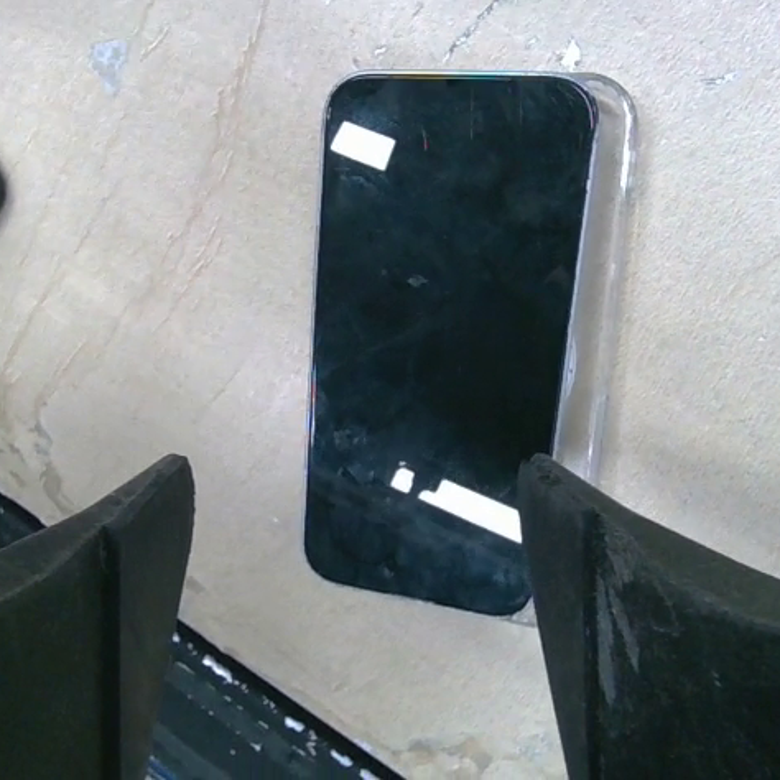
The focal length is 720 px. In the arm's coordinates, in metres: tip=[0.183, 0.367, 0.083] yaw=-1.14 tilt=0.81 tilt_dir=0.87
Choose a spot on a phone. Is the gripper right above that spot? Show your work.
Phone: at (474, 162)
Spot straight below the gripper: (435, 421)
Error right in the picture ≈ 0.008 m
Error up in the picture ≈ 0.068 m
Picture right, in the arm's axes = (cos(yaw), sin(yaw)) = (cos(-1.14), sin(-1.14)) = (0.418, -0.909)
Picture up, in the arm's axes = (-sin(yaw), cos(yaw)) = (0.909, 0.418)
Move = error right × picture right + error up × picture up = 0.008 × (0.418, -0.909) + 0.068 × (0.909, 0.418) = (0.065, 0.021) m
New position = tip + move = (0.183, 0.367) + (0.065, 0.021) = (0.248, 0.388) m
Distance to move = √(0.065² + 0.021²) = 0.068 m
Lined up (within 0.02 m)? 0.068 ≥ 0.02, so no
